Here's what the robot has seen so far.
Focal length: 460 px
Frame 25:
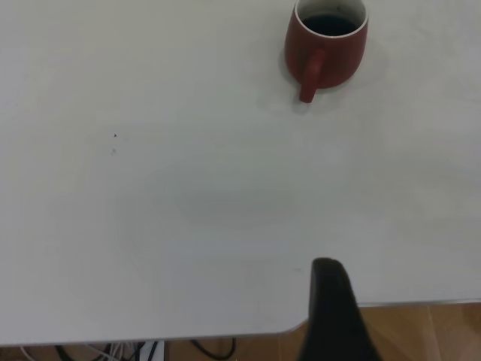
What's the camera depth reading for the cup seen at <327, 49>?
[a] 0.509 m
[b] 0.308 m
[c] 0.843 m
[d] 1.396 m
[a] 0.509 m
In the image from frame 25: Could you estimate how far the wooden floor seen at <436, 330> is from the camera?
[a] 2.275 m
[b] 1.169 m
[b] 1.169 m
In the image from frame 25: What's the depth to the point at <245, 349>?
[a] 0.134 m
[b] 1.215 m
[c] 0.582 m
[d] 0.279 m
[b] 1.215 m
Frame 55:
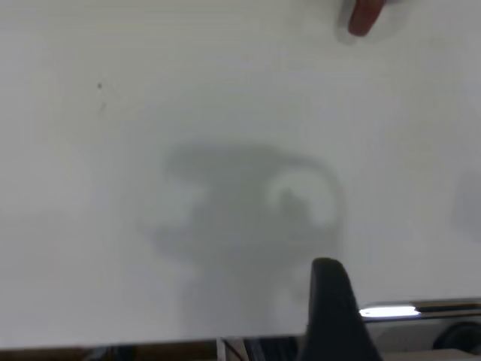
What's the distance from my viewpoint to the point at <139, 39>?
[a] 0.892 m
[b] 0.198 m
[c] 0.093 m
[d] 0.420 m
[d] 0.420 m
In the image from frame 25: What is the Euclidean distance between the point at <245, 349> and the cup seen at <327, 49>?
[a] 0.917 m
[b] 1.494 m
[a] 0.917 m
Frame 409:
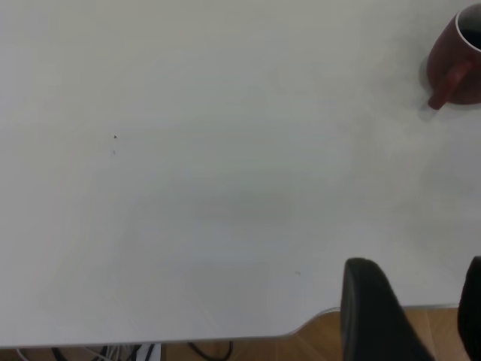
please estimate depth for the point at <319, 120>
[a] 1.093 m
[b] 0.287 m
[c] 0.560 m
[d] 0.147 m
[c] 0.560 m
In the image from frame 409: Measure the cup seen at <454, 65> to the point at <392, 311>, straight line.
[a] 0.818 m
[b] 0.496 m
[b] 0.496 m
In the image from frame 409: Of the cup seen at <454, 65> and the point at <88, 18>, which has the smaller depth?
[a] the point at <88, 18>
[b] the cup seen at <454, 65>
[b] the cup seen at <454, 65>
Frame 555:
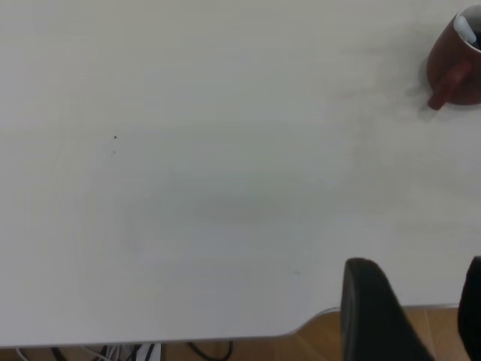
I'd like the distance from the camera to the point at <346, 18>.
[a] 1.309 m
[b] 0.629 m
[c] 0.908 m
[b] 0.629 m
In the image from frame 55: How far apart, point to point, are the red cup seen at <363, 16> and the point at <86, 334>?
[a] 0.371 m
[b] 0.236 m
[a] 0.371 m
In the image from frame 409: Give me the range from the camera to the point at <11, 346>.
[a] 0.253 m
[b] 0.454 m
[b] 0.454 m
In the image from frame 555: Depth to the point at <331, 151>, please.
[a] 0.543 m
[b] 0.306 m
[a] 0.543 m
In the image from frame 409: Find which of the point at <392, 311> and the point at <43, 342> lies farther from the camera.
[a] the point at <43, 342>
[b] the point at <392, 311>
[a] the point at <43, 342>
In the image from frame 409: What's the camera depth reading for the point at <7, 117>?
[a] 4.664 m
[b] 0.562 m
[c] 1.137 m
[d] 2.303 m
[b] 0.562 m
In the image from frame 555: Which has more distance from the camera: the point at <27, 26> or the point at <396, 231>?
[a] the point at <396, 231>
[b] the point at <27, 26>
[b] the point at <27, 26>
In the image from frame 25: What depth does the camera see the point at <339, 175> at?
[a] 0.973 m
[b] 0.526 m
[b] 0.526 m
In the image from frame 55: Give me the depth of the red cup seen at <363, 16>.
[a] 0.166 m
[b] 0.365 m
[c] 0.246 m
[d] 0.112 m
[b] 0.365 m
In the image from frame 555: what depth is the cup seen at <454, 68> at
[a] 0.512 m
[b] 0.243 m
[a] 0.512 m
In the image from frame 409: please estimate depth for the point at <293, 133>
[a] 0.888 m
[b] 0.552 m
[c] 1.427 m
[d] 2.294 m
[b] 0.552 m
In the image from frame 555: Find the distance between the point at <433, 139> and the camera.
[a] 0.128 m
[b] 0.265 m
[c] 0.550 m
[c] 0.550 m
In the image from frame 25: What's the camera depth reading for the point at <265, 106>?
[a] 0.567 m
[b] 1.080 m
[a] 0.567 m
